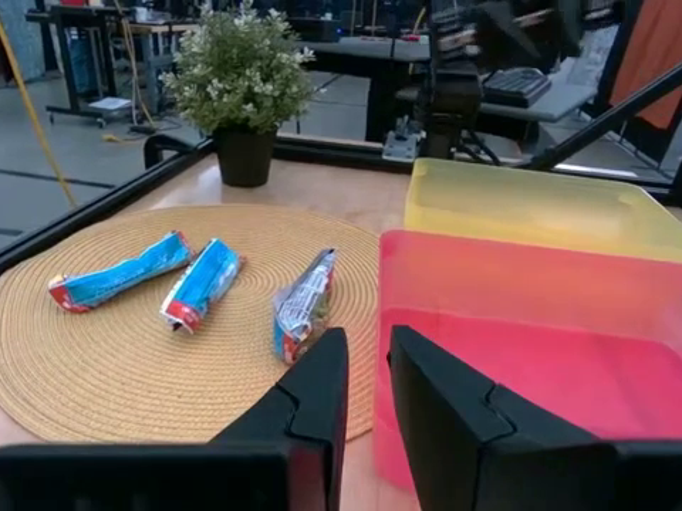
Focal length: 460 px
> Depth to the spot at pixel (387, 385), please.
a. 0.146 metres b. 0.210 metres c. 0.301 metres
c
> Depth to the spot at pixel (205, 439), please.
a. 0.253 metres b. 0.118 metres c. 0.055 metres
a
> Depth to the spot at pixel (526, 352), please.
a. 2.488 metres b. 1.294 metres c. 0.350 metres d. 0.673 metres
c
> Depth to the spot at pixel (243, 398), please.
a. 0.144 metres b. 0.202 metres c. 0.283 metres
c
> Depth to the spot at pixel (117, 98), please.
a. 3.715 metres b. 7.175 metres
a
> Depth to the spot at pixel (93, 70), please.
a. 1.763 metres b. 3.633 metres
b
